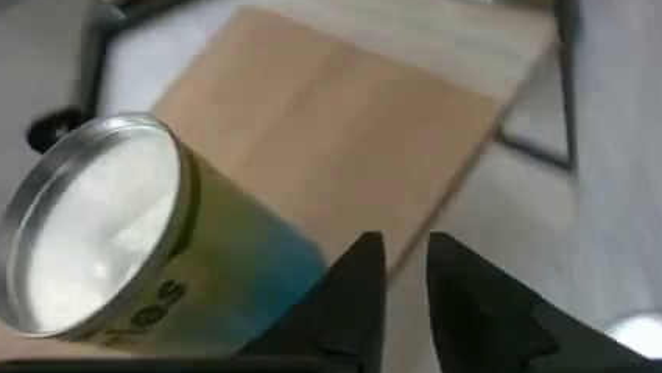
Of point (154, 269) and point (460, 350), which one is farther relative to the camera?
point (154, 269)

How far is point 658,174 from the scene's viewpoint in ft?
1.031

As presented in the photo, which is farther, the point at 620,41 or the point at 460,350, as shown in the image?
the point at 620,41

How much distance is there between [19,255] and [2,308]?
1.6 centimetres

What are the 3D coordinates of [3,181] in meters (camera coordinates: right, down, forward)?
(-1.374, -0.022, 2.189)

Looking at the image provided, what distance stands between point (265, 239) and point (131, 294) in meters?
0.052

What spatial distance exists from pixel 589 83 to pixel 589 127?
0.125 feet

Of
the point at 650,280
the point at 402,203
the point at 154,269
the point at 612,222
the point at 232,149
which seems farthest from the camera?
the point at 612,222

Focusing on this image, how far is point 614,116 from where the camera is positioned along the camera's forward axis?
0.343m

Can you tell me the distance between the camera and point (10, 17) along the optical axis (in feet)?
9.422

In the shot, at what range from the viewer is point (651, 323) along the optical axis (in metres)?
0.200

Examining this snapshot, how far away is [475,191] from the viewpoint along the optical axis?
0.363 metres

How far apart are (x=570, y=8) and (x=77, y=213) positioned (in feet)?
0.682

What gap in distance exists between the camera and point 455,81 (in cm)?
23.1

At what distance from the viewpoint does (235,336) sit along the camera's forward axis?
16.1 cm

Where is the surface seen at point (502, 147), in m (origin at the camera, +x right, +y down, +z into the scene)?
(0.128, -0.029, 0.369)

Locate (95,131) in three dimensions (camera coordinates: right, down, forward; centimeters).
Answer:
(-7.0, -1.6, 15.4)

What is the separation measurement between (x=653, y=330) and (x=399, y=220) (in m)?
0.112

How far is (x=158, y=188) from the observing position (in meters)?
0.136

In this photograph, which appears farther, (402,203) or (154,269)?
(402,203)

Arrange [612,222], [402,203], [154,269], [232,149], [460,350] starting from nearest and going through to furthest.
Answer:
[460,350] < [154,269] < [402,203] < [232,149] < [612,222]

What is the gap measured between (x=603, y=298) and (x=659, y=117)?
13.3cm

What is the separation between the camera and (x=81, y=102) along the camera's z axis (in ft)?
1.950
